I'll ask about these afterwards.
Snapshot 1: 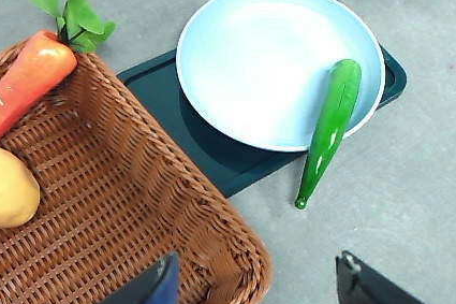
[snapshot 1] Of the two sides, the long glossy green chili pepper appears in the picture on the right.
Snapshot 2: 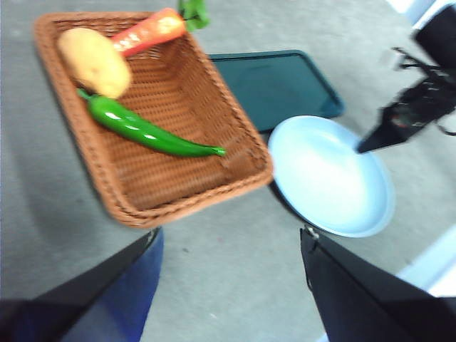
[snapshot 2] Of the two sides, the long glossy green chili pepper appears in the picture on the left.
